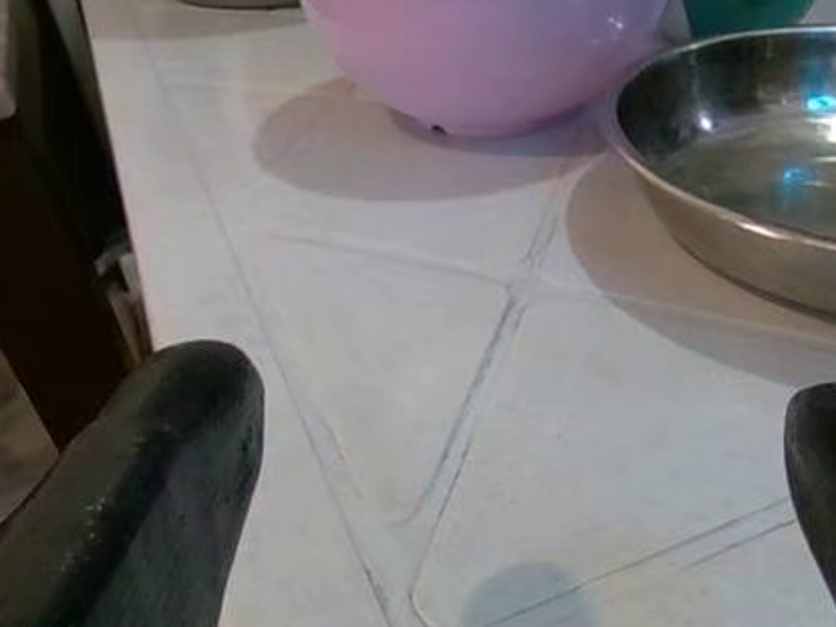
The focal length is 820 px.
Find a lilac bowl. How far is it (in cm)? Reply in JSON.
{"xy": [486, 17], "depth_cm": 24.2}
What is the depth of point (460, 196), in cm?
26.7
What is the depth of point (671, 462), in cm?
16.6
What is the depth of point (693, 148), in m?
0.26
